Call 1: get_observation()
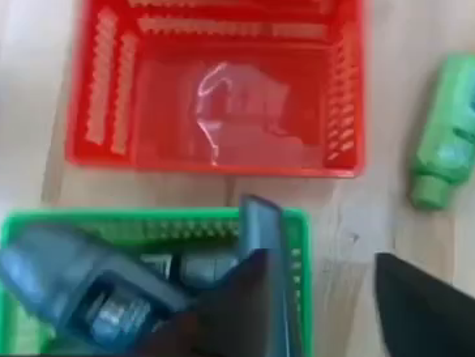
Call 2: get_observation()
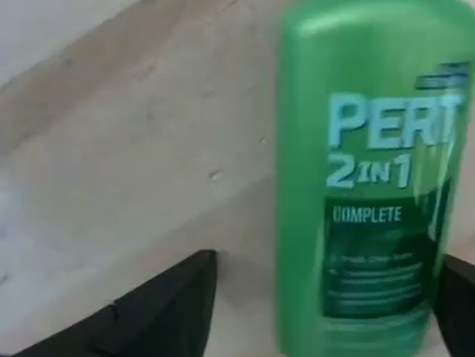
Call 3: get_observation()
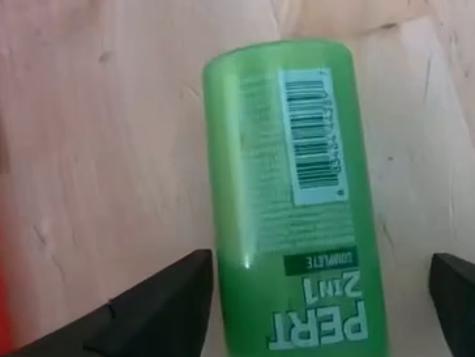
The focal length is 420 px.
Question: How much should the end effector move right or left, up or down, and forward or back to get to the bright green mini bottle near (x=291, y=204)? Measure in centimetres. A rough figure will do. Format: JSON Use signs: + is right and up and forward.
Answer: {"right_cm": -1, "up_cm": 2, "forward_cm": -1}

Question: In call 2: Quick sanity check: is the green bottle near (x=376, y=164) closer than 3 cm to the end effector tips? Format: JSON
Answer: {"result": false}

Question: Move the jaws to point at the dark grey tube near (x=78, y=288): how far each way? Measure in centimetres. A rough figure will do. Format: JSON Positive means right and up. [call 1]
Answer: {"right_cm": -10, "up_cm": -5}

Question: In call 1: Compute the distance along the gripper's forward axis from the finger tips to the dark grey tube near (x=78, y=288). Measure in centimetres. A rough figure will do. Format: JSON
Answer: {"result_cm": 7}

